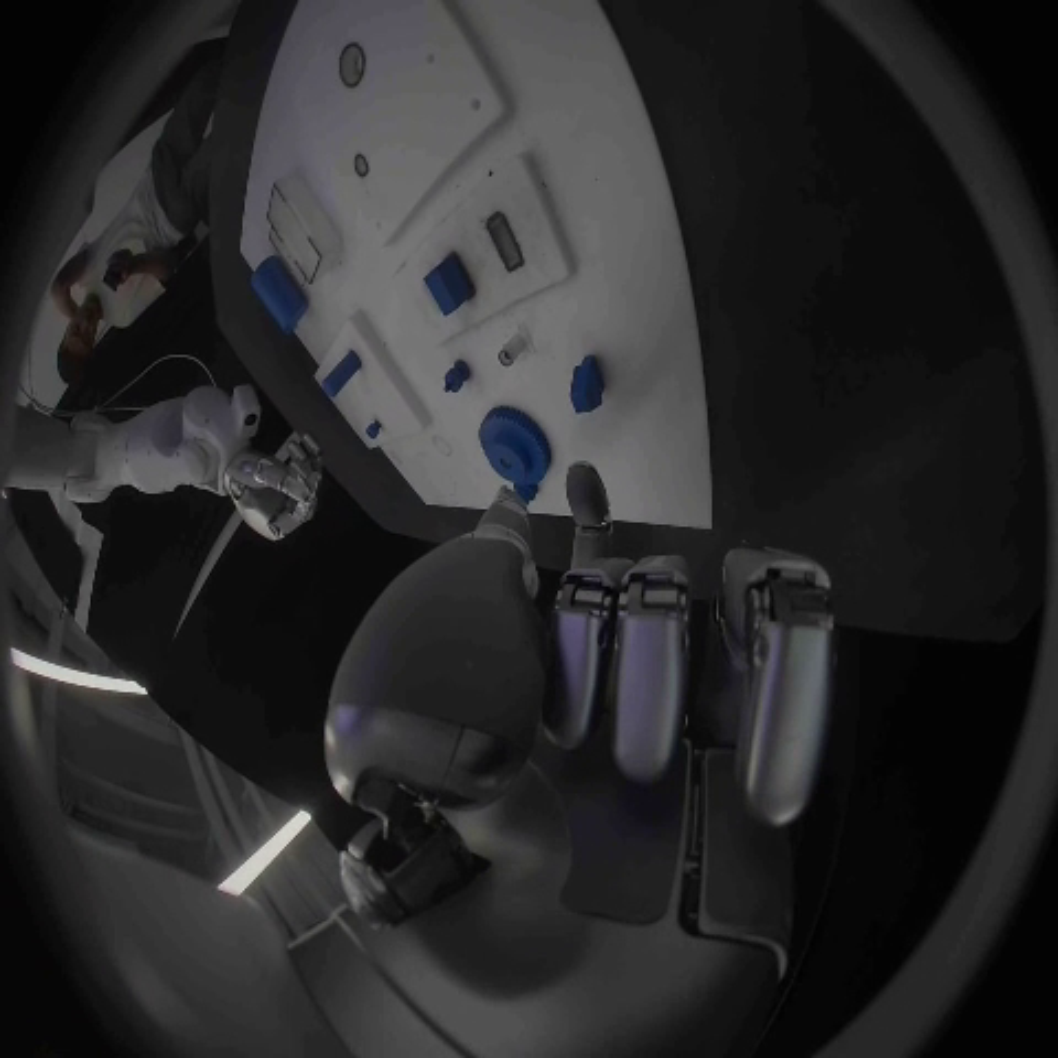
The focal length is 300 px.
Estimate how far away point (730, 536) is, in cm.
20.1
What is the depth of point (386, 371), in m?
0.229
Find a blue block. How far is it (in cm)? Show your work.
Pixel: (450, 285)
Opposite edges: (439, 264), (460, 306)
Size in pixels = √((460 - 439)² + (306 - 264)²) = 47 px
Real size ≈ 2.2 cm
Distance = focal length · real size / size in pixels = 300 · 2.2 / 47 = 14.0 cm
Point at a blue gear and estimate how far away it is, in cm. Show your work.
Pixel: (512, 441)
Opposite edges: (495, 471), (539, 428)
Size in pixels = √((539 - 495)² + (471 - 428)²) = 62 px
Real size ≈ 4.8 cm
Distance = focal length · real size / size in pixels = 300 · 4.8 / 62 = 23.2 cm
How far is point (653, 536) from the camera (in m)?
0.247
